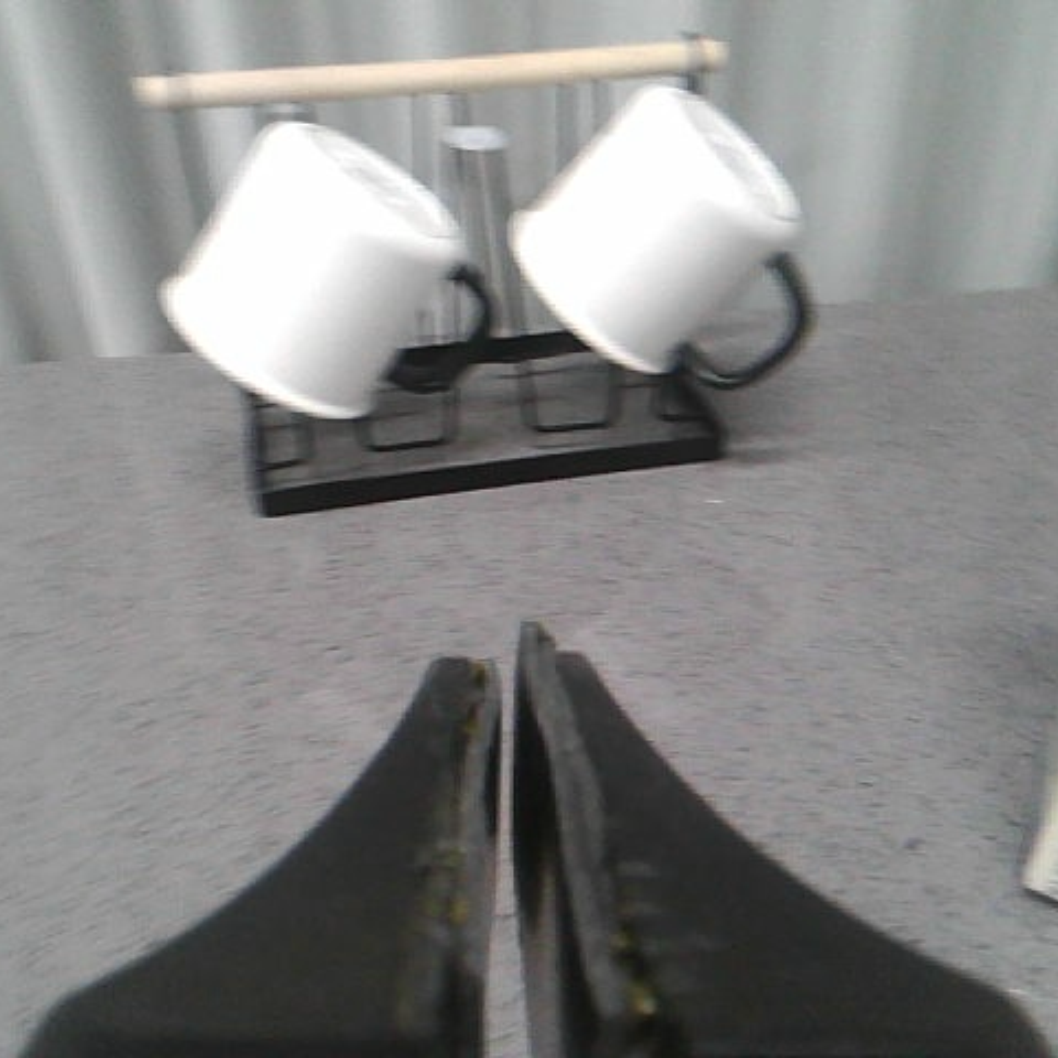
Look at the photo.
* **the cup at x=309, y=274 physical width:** 91 millimeters.
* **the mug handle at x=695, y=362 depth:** 477 millimeters.
